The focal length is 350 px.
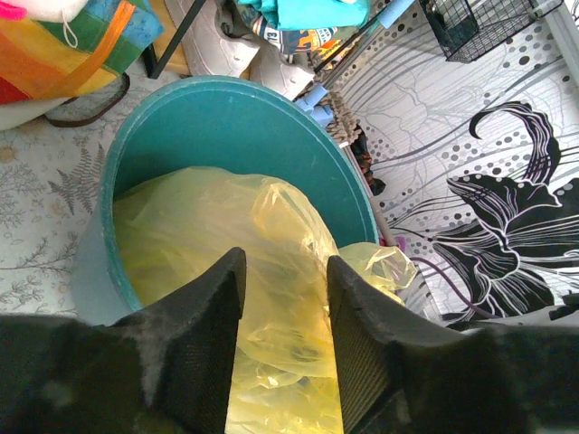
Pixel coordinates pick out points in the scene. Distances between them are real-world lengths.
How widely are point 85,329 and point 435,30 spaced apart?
714mm

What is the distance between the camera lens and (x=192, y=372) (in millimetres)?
68

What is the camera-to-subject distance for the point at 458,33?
0.585 meters

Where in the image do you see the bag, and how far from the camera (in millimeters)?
[262, 271], 176 millimeters

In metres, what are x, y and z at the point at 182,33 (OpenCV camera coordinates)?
(-0.149, -0.263, 0.484)

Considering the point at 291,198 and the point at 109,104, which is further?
the point at 109,104

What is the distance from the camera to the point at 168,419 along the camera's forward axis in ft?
0.212

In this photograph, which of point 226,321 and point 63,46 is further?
point 63,46

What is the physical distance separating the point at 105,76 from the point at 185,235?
1.239 feet

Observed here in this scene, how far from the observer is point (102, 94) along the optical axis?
1.633ft

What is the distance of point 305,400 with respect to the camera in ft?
0.543

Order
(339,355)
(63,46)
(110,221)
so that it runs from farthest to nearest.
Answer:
1. (63,46)
2. (110,221)
3. (339,355)

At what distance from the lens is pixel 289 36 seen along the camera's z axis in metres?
0.471

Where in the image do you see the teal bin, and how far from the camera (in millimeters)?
(226, 117), 319 millimeters

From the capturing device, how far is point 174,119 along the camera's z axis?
0.922 ft

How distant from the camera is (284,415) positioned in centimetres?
17.1

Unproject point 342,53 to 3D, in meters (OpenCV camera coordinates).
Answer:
(0.094, -0.299, 0.619)

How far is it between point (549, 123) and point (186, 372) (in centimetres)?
79.4

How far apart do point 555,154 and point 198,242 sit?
0.719 metres
